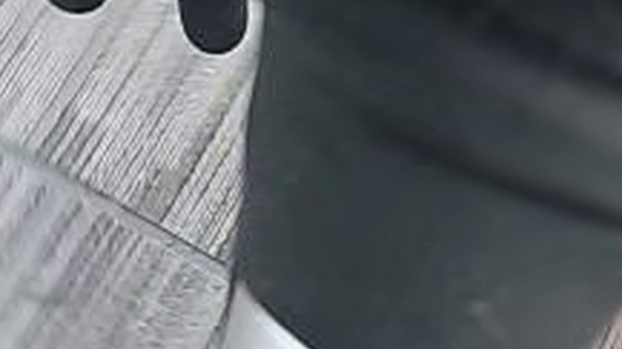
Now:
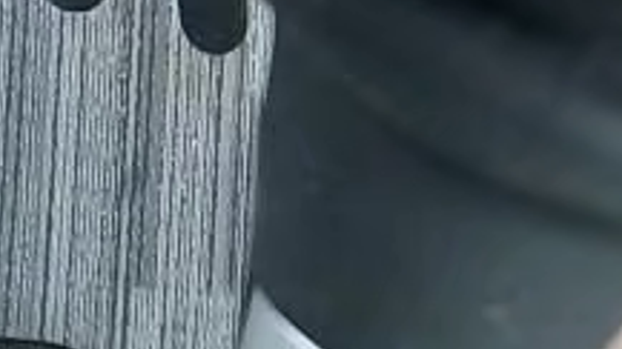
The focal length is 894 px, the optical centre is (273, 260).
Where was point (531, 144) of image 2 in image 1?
on the gripper
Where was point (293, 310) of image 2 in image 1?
on the gripper
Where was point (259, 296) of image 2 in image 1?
on the gripper
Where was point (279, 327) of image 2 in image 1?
on the gripper
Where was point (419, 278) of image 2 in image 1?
on the gripper
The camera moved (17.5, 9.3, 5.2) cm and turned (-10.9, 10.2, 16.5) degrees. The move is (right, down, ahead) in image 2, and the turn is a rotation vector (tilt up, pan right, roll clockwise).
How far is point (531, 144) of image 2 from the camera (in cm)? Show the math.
Same point in image 1: it moves with the camera, so can't triangulate
Depth by eye: about 5.6 cm
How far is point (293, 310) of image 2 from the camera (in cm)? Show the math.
Same point in image 1: it moves with the camera, so can't triangulate
Depth by eye: about 7.3 cm
